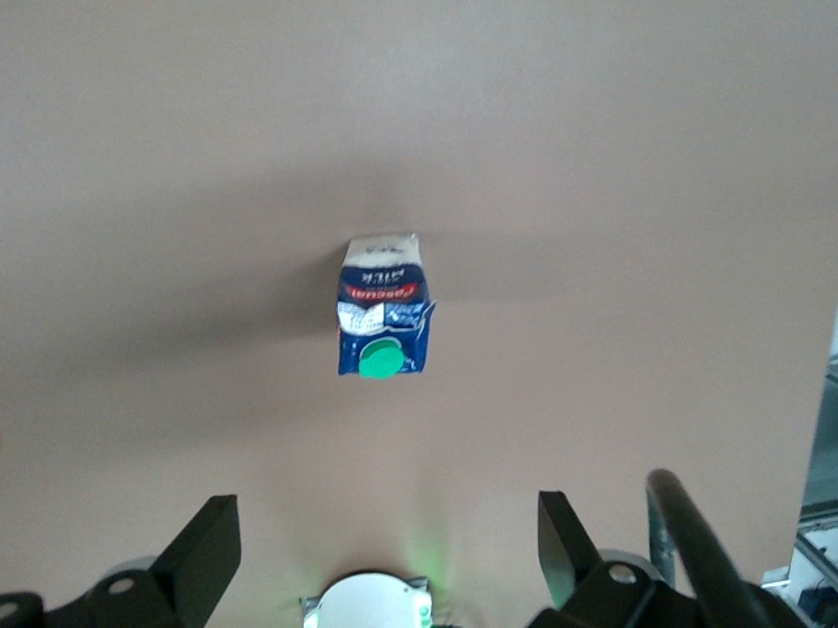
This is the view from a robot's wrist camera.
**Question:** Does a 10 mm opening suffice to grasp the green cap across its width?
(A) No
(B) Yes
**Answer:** (A) No

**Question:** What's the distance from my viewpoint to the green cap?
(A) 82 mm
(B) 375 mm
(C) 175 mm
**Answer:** (B) 375 mm

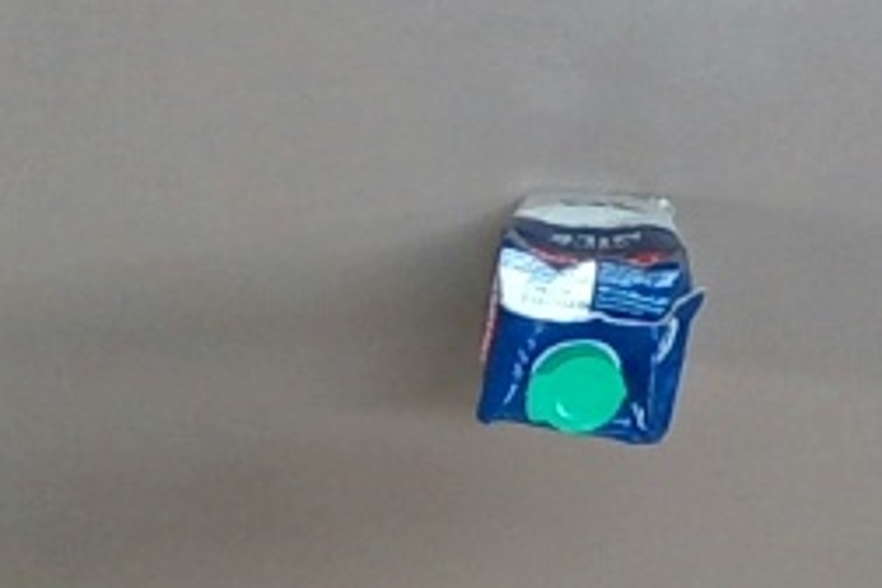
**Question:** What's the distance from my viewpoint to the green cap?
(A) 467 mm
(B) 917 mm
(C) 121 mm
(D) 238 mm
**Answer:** (A) 467 mm

